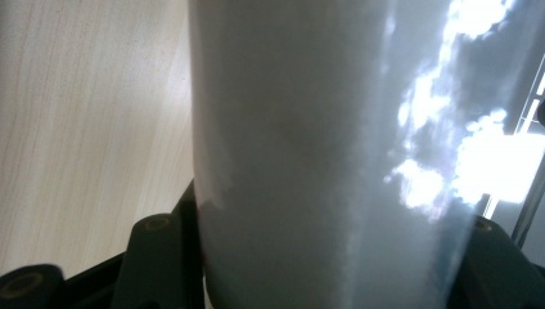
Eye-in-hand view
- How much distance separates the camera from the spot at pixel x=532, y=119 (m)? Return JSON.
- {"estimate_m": 2.407}
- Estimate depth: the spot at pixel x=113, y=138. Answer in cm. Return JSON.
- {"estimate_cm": 19.2}
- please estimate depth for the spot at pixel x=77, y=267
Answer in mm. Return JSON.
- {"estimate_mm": 195}
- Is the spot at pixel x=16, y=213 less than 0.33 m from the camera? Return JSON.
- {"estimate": true}
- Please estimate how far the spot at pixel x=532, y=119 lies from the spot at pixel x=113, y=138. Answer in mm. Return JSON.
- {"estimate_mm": 3257}
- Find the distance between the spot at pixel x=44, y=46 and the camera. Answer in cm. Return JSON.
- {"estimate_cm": 12.7}
